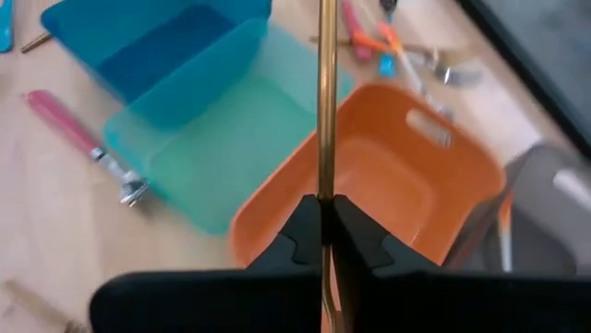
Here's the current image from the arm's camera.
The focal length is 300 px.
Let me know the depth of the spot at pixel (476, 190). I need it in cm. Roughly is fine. Roughly 26 cm.
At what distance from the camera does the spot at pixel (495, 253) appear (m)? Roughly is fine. It's 0.28 m away.
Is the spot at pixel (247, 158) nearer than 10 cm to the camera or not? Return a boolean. False
